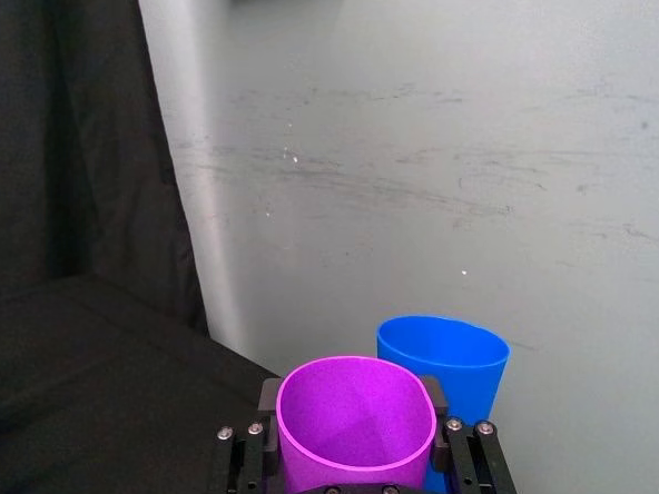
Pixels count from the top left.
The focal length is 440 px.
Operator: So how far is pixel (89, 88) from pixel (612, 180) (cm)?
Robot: 81.8
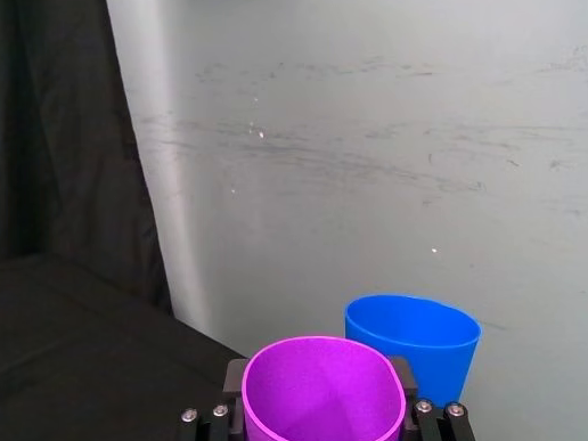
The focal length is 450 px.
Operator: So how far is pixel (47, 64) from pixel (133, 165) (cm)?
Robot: 23.0
